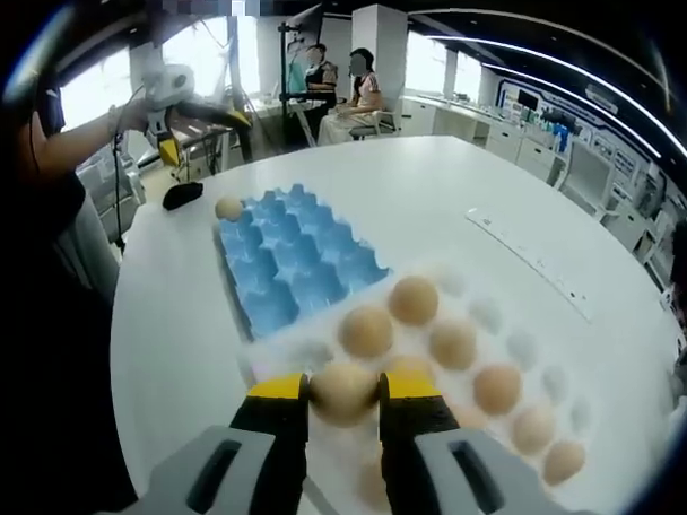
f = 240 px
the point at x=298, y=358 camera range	16.4 cm
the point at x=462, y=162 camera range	61.4 cm
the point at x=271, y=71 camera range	308.2 cm
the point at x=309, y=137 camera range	200.6 cm
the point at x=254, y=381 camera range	17.3 cm
